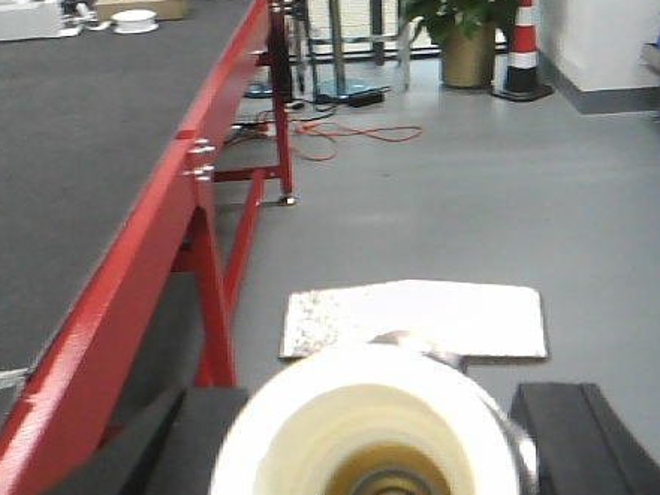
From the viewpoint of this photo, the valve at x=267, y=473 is 96mm away.
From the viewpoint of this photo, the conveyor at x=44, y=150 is 1210mm away.
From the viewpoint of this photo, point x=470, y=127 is 3078mm away.
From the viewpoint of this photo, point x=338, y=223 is 2432mm away.
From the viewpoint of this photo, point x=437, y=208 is 2472mm away.
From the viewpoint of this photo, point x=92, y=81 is 1524mm away.
